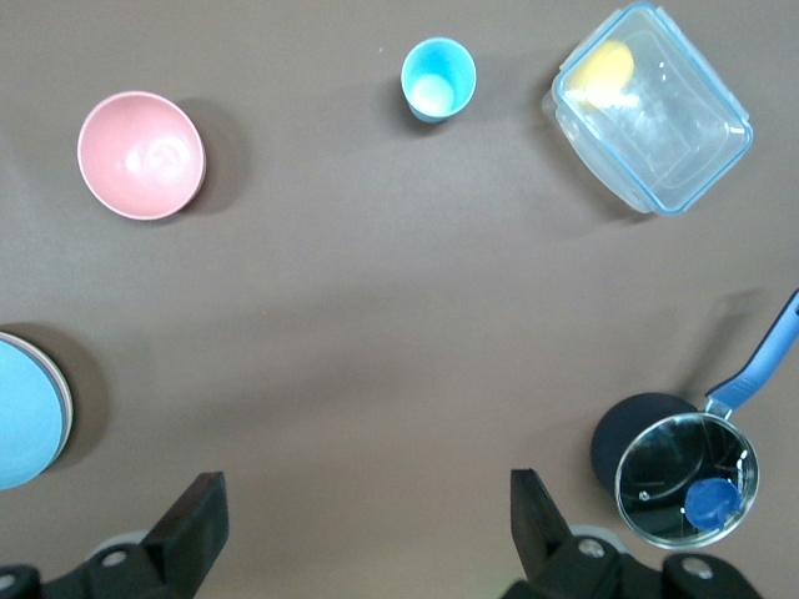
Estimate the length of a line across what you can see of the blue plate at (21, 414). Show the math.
Real size: about 15.9 cm
Edge pixels: (36, 347), (36, 476)
Size in the image = 476 - 347 = 129 px
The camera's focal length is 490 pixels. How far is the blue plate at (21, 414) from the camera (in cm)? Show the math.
Distance = focal length * real size / size in the image = 490 * 15.9 / 129 = 60.4 cm
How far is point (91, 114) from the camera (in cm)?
52.2
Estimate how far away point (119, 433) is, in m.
0.624
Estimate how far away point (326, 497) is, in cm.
64.2
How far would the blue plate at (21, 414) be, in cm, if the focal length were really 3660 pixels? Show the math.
Distance = focal length * real size / size in the image = 3660 * 15.9 / 129 = 451.1 cm
